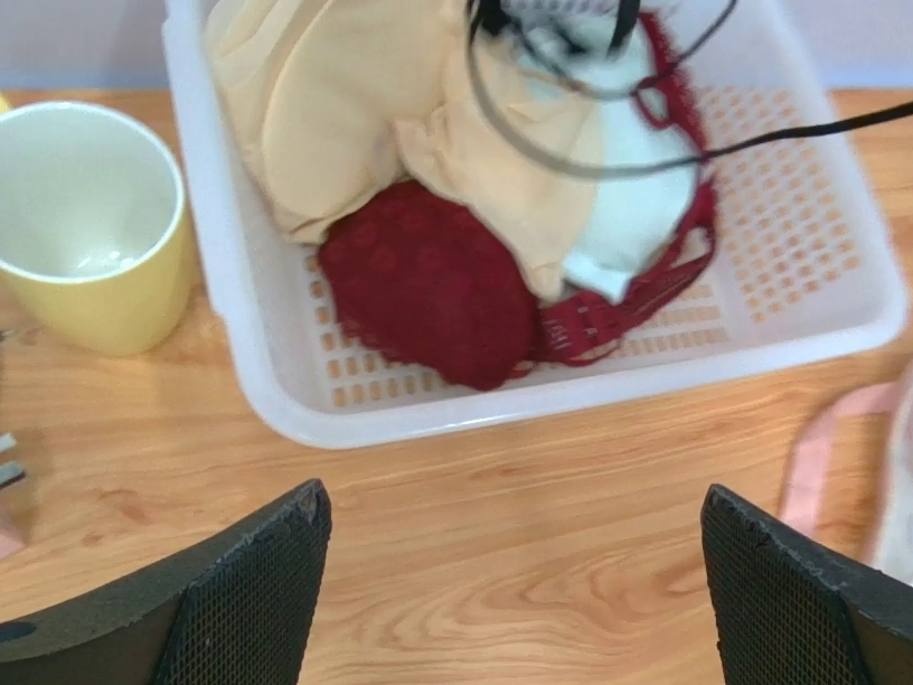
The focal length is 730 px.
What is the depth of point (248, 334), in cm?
27.9
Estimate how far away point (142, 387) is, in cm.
36.1
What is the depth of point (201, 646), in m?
0.09
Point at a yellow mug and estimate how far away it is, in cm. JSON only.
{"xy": [62, 180], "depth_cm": 31.5}
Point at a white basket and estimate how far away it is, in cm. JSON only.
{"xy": [798, 300], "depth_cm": 44.0}
